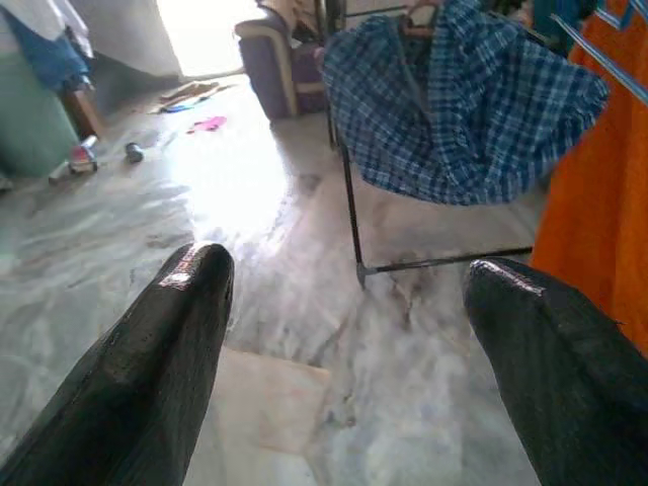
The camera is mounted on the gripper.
Question: Say how far the spot at pixel (219, 279) is from the spot at pixel (414, 127).
A: 30 cm B: 51 cm C: 84 cm
Answer: B

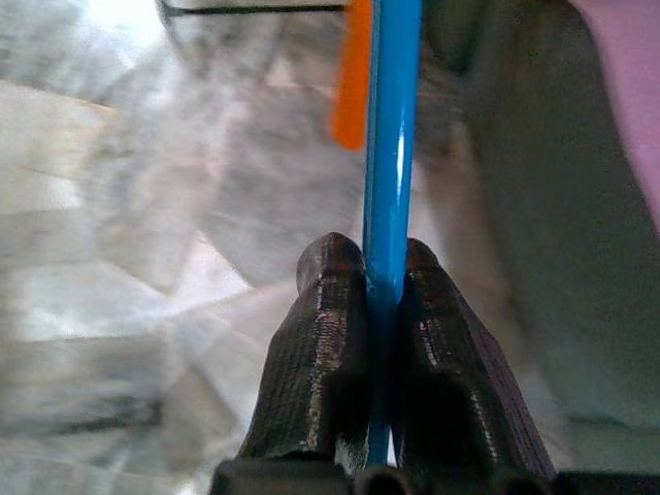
Question: Say how far the spot at pixel (302, 54) is from the spot at pixel (243, 317).
A: 137 cm B: 16 cm C: 67 cm D: 32 cm
Answer: C

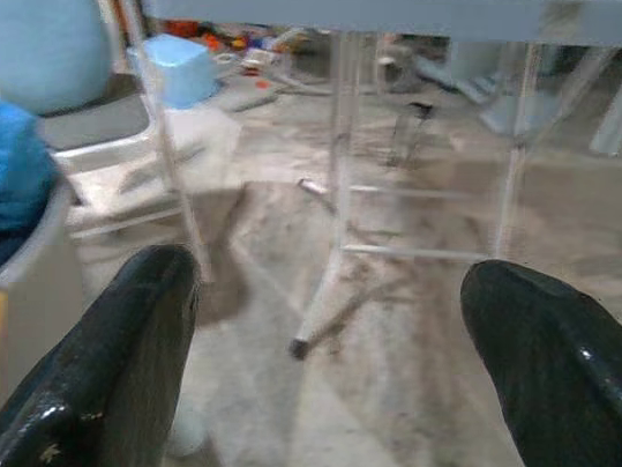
Question: Say how far the spot at pixel (181, 442) is from the spot at pixel (122, 348).
A: 87 cm B: 52 cm
Answer: A

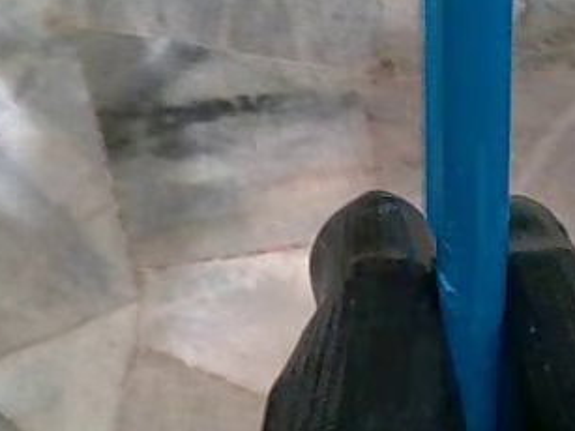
Question: Say how far the spot at pixel (319, 120) is from the spot at pixel (12, 162).
A: 28 cm B: 90 cm C: 50 cm
Answer: A

